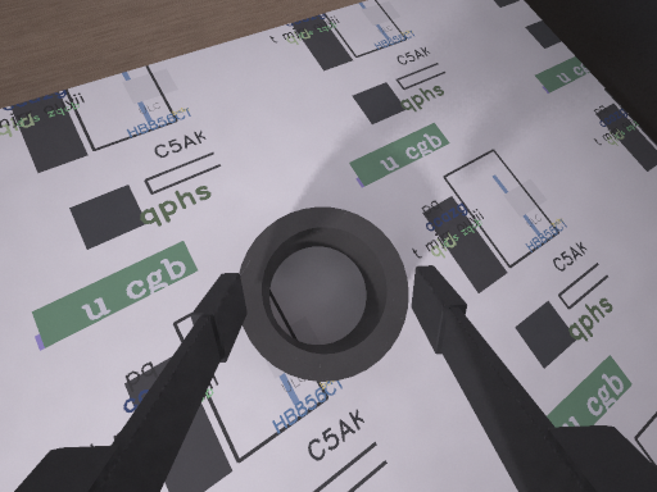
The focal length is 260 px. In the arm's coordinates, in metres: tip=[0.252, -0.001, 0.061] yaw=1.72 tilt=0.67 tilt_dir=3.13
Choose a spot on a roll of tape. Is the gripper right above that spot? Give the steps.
Roll of tape: pixel (372, 269)
Spot straight below the gripper: (316, 299)
Gap right in the picture ≈ 0.037 m
Gap up in the picture ≈ 0.018 m
Picture right, in the arm's axes = (cos(yaw), sin(yaw)) = (cos(1.72), sin(1.72)) = (-0.149, 0.989)
Picture up, in the arm's axes = (-sin(yaw), cos(yaw)) = (-0.989, -0.149)
Move = gap right × picture right + gap up × picture up = 0.037 × (-0.149, 0.989) + 0.018 × (-0.989, -0.149) = (-0.023, 0.034) m
Goal = tip + move = (0.252, -0.001) + (-0.023, 0.034) = (0.229, 0.033) m
Distance to move = √((-0.023)² + 0.034²) = 0.041 m
Lined up (within 0.02 m)? 0.041 ≥ 0.02, so no
